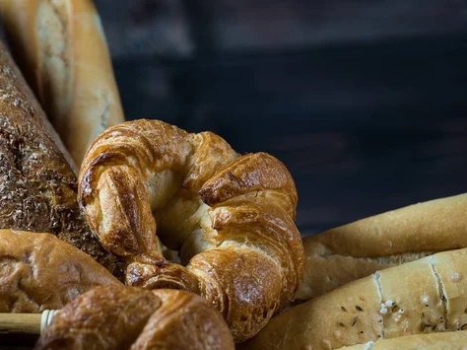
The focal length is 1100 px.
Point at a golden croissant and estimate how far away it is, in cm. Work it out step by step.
Position in the image: (195, 218)
Opposite edges: (91, 147), (296, 285)
Span in pixels = √((296 − 91)² + (285 − 147)²) = 247 px
Physical span ≈ 13.6 cm
Distance = focal length × physical span / span in pixels = 1100 × 13.6 / 247 = 60.6 cm
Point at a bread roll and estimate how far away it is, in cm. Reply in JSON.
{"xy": [32, 271], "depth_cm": 53.2}
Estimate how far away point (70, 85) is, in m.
0.79
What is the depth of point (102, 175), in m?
0.60
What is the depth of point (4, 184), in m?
0.63
